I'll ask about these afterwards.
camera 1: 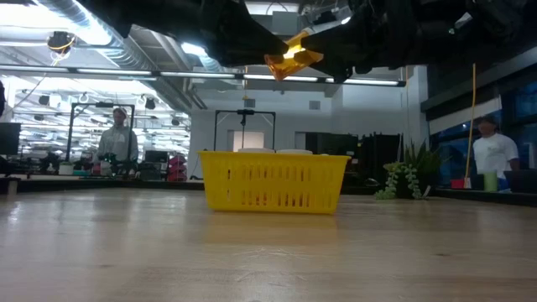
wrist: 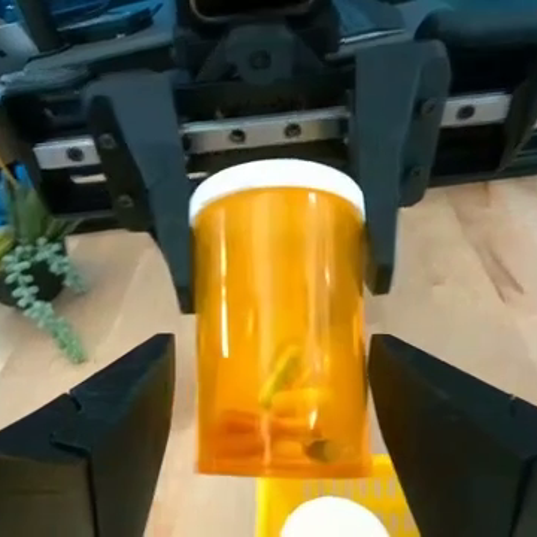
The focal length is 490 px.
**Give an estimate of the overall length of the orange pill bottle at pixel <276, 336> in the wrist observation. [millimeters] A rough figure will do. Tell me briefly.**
My estimate is 63 millimeters.

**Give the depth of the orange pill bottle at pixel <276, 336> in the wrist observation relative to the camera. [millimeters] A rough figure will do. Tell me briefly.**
Depth: 102 millimeters.

